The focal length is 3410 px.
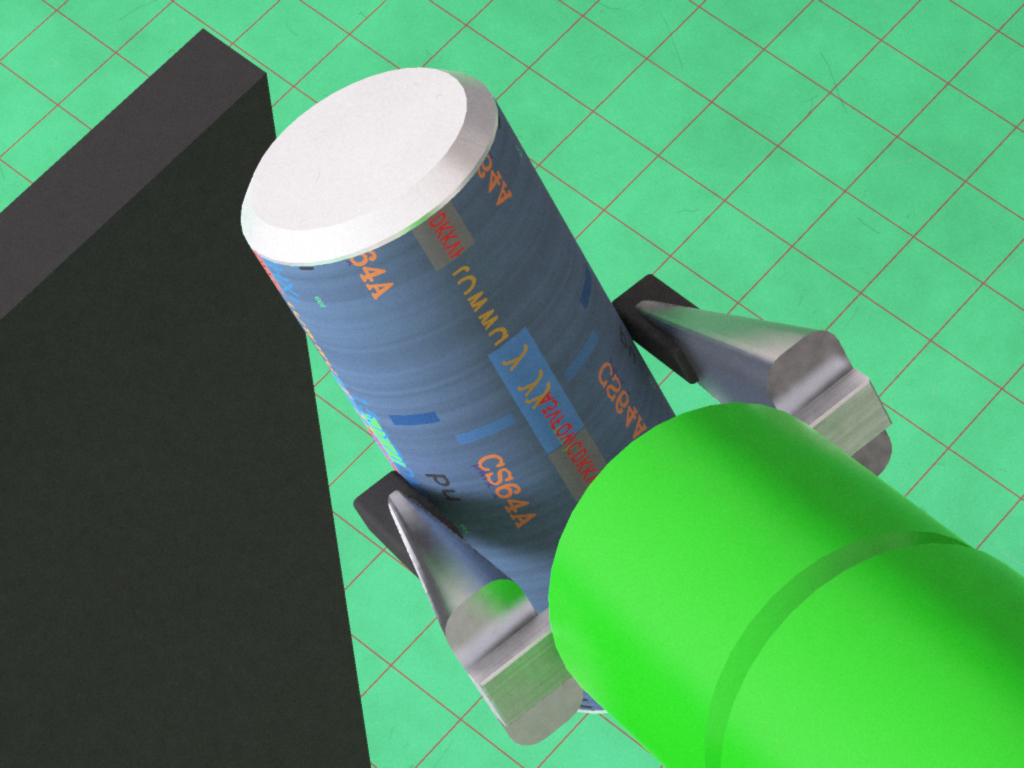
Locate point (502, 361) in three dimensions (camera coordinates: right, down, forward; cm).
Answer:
(-0.2, -0.4, 63.1)

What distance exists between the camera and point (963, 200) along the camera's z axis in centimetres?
180.8

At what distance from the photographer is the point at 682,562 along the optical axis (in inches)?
22.20

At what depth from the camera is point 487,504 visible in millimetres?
651

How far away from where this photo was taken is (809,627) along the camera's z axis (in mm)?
535

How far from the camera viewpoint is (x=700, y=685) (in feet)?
1.809

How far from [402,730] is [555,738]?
0.075 metres

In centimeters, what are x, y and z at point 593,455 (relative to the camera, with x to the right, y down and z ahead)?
(1.6, 1.4, 64.9)

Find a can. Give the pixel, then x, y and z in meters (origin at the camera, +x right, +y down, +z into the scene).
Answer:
(453, 308), at (-0.011, -0.014, 0.622)

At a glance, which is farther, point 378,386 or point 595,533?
point 378,386

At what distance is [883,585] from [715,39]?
1350 millimetres

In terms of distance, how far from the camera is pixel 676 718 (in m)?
0.559

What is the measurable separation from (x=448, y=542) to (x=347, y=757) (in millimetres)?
472

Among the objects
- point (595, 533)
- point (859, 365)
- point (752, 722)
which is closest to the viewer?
point (752, 722)

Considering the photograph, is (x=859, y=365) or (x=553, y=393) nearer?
(x=553, y=393)

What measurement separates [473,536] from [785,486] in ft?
0.352

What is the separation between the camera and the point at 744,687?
540 mm

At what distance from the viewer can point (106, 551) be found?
2.809 feet
